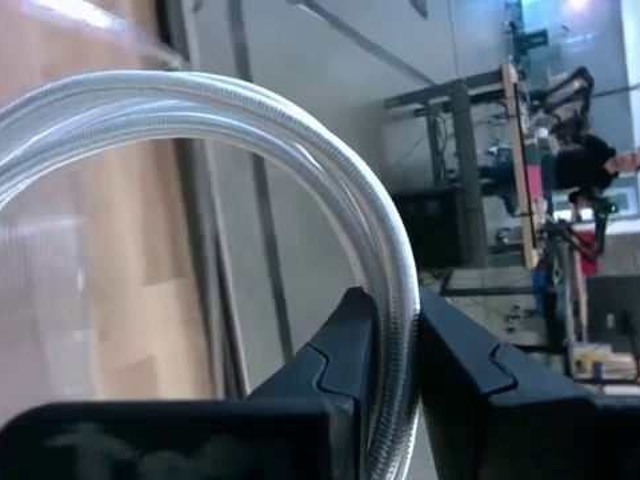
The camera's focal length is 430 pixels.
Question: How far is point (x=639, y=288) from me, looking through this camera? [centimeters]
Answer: About 282.7 cm.

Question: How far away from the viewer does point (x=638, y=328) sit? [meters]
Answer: About 2.865 m.

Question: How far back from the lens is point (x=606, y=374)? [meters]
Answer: About 3.030 m.

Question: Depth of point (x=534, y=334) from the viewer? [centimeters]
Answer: About 339.4 cm.

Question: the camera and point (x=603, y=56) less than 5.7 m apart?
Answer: Yes.

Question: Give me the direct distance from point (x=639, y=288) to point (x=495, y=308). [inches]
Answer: About 45.0 in.

